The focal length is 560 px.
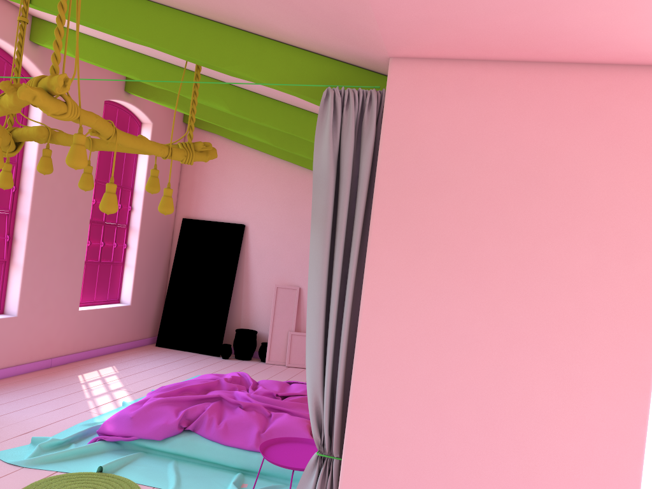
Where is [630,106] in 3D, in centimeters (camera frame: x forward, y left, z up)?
(270, -145, 69)

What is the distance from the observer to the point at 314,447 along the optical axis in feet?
13.7

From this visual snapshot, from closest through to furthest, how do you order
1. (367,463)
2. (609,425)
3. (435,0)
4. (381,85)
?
(435,0), (609,425), (367,463), (381,85)

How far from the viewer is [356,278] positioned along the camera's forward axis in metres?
3.20

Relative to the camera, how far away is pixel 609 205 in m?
2.70

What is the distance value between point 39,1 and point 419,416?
3.71m

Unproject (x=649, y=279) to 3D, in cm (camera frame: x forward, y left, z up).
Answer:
(265, -152, -14)

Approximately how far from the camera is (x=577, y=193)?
2738mm

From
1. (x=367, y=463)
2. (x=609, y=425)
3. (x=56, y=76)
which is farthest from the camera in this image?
(x=367, y=463)

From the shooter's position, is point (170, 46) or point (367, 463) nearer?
point (367, 463)

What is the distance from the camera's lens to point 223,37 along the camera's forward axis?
3.58 meters

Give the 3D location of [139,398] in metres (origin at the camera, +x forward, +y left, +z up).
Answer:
(6.33, 2.10, -1.66)

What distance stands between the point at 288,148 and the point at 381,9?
5114mm

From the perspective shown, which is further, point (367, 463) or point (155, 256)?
point (155, 256)

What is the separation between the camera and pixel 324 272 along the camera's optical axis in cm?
310

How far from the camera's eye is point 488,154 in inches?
112

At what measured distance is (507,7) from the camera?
2278mm

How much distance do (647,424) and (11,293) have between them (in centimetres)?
659

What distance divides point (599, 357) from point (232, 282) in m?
7.25

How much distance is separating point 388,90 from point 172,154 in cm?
153

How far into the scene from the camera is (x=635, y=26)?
7.56 feet

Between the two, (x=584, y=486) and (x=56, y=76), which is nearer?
(x=56, y=76)

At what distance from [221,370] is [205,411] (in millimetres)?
3353
